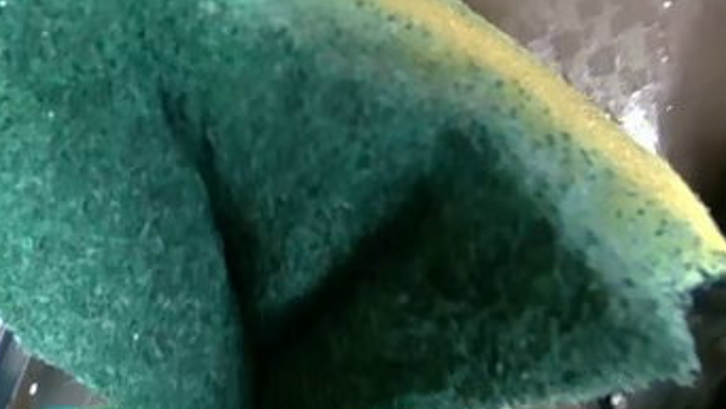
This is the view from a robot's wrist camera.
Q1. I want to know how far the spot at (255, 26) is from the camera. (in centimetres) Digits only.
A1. 6.0

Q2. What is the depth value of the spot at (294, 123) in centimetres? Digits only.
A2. 6.2

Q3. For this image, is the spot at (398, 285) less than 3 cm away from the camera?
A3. no

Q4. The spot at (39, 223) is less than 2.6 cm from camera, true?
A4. no

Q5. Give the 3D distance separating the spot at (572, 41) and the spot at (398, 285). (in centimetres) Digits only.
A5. 23.1

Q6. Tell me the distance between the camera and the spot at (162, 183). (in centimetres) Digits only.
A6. 6.4

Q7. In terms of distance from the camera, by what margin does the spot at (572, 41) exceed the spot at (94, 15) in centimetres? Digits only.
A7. 21.3

